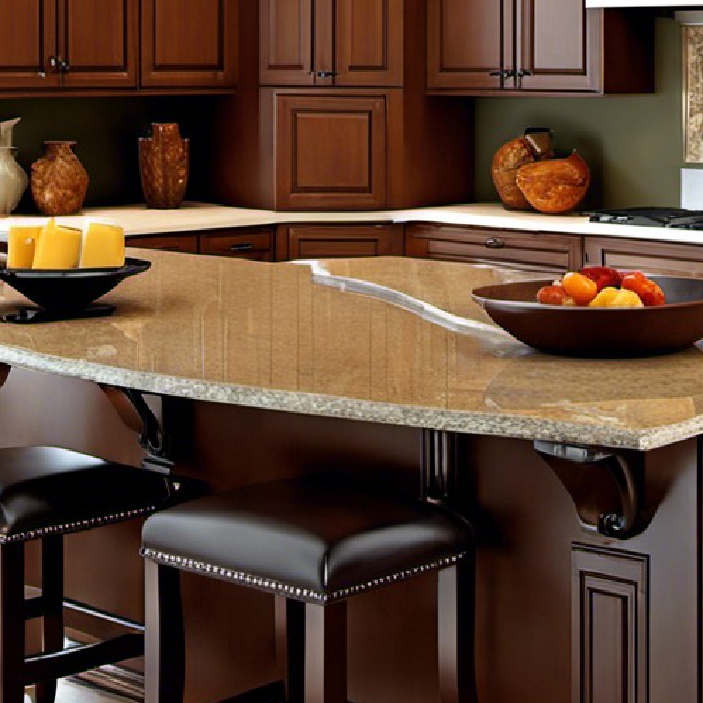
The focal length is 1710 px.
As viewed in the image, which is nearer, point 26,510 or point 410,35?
point 26,510

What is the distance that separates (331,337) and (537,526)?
0.58m

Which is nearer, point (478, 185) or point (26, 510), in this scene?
point (26, 510)

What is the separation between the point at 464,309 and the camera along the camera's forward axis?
147 inches

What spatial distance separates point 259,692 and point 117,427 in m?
0.92

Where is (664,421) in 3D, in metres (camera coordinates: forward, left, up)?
(2.62, -0.48, -0.11)

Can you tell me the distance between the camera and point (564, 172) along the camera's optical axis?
6402 millimetres

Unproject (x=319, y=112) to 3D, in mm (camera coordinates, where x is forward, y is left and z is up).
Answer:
(6515, 124, 914)

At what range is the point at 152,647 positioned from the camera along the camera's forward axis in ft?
9.88

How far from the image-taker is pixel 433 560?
2.92 metres

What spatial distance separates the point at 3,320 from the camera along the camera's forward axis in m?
3.54

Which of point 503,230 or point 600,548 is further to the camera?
point 503,230

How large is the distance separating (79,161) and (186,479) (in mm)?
3118

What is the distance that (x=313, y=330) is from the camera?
344 centimetres

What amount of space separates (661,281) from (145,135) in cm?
369

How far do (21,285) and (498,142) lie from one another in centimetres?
369

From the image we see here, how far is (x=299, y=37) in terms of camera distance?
21.2ft

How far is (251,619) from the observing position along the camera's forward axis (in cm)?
354

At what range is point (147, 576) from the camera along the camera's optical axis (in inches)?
119

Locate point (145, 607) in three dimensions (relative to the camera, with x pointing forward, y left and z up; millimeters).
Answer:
(3055, 364, -454)

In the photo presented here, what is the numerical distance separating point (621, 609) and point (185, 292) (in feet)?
4.82
